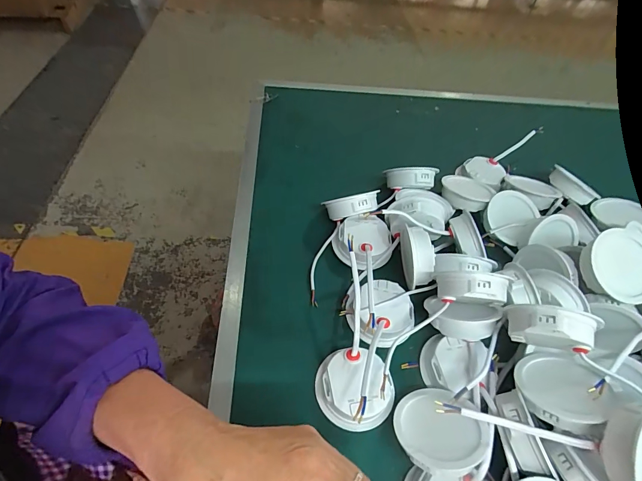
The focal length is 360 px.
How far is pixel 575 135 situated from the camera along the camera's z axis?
701mm

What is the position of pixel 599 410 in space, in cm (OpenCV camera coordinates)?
(20.2, 12.3, 25.8)

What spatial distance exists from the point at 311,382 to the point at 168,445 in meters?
0.163

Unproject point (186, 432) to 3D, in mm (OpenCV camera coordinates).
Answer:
(-74, 106, 196)

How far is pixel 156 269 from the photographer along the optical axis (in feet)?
4.169

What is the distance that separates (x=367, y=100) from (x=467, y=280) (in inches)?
16.22

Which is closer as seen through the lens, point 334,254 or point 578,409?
point 578,409

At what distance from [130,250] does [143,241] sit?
0.172ft

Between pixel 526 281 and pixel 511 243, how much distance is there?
0.344 feet

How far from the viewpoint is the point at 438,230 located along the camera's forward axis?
401mm

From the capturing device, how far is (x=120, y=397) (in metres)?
0.215

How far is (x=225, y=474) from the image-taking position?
17.3 cm

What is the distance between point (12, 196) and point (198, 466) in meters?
1.666

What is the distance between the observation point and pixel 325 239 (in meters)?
0.429

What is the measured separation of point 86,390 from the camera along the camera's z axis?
0.210 metres

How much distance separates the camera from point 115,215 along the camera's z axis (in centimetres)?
139.8

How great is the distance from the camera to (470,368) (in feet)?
1.084

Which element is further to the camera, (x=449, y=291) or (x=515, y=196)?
(x=515, y=196)

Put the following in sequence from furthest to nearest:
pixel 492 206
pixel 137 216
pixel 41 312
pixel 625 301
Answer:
1. pixel 137 216
2. pixel 492 206
3. pixel 625 301
4. pixel 41 312

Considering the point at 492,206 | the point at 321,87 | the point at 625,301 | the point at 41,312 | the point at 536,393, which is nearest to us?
the point at 41,312

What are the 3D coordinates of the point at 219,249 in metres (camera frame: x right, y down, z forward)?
(-0.383, 0.033, 1.347)

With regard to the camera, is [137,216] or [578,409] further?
[137,216]

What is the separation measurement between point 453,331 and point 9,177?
5.777 ft
